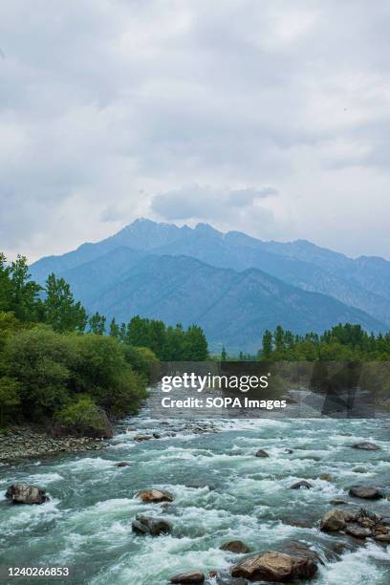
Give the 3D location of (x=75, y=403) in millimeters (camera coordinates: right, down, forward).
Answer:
(-10577, 9818, 42406)

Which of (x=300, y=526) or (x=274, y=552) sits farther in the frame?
(x=300, y=526)

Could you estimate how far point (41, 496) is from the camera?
24.9 metres

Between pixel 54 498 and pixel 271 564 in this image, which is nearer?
pixel 271 564

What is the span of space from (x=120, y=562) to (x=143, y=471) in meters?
12.5

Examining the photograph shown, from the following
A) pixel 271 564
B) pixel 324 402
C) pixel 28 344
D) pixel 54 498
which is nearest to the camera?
pixel 271 564

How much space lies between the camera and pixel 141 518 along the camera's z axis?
70.2ft

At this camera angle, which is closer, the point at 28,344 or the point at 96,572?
the point at 96,572

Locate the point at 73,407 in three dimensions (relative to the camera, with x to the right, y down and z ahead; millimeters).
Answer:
(-10350, 9781, 40844)

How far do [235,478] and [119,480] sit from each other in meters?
7.02

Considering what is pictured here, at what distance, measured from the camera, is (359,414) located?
192 feet

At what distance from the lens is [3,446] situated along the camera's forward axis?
3516 cm

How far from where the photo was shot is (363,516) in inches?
866

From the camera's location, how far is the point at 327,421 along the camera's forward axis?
52.2 metres

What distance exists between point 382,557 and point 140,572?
9.14 metres

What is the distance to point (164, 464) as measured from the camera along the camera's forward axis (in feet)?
107

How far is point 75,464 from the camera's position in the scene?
1268 inches

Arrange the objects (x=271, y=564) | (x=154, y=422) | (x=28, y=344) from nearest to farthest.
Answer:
(x=271, y=564)
(x=28, y=344)
(x=154, y=422)

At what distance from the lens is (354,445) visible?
124ft

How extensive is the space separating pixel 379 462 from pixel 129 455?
1749 centimetres

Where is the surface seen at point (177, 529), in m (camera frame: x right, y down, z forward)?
(-0.78, 10.42, 21.19)

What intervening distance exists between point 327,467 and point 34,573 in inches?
792

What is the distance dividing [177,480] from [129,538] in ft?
28.3
